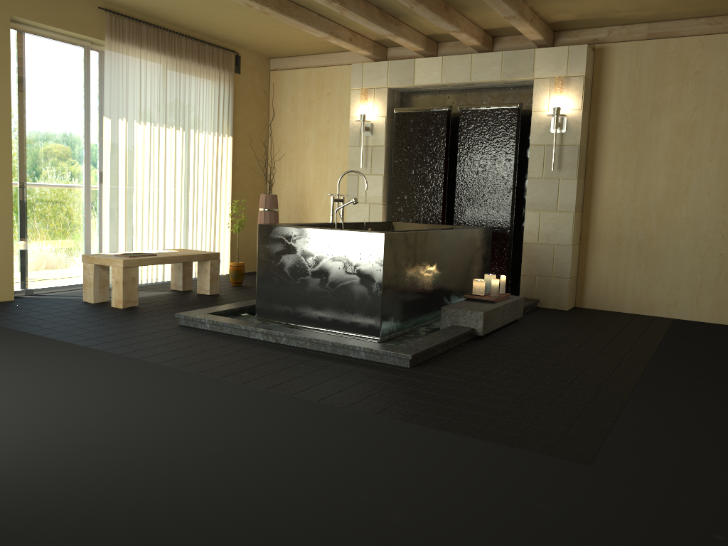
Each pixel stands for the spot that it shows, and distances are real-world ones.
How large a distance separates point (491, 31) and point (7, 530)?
5846 millimetres

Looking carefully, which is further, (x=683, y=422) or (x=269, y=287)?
(x=269, y=287)

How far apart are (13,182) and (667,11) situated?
5.76 meters

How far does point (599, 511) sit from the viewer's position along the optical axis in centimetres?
202

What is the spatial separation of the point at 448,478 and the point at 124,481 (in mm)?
1098

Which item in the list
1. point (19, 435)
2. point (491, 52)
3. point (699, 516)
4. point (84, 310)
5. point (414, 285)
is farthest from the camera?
point (491, 52)

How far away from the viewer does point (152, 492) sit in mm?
2022

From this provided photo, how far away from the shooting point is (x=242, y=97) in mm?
7475

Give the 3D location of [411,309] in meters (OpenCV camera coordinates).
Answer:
(0.34, 0.33, 4.55)

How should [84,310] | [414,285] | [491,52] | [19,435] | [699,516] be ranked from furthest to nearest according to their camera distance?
[491,52], [84,310], [414,285], [19,435], [699,516]

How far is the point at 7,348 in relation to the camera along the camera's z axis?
3.73 metres

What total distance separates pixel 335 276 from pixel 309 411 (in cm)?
159

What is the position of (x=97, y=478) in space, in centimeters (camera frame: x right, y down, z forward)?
(-89, 72, 210)

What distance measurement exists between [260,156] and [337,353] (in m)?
4.51

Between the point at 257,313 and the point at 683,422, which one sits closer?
the point at 683,422

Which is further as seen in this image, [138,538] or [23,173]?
[23,173]

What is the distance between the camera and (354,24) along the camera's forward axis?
617 cm

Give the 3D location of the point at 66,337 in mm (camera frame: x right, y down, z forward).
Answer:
(-1913, 475, 4054)

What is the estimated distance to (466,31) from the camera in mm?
5788

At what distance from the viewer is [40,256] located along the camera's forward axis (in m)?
5.63

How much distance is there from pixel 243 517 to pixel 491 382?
1862mm

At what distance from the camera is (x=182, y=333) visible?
4.29 m

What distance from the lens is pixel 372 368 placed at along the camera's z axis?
3608 mm
